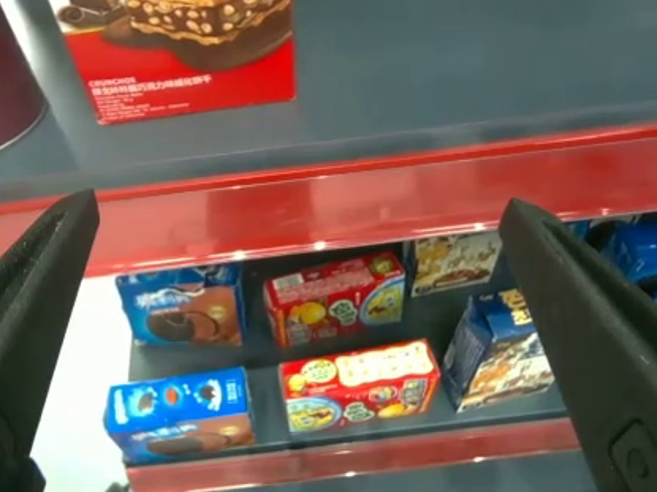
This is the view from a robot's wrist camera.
Where along the depth axis is the wafer box located at x=179, y=30, counting from the camera? Answer in mm.
=> The distance from the camera to the wafer box located at x=179, y=30 is 192mm.
Where along the depth axis is the point at x=322, y=155, counting from the camera? Answer in mm.
=> The distance from the camera to the point at x=322, y=155 is 211mm.
Where along the depth axis is the point at x=458, y=179, counting from the camera? Answer in mm.
=> The distance from the camera to the point at x=458, y=179 is 219mm.
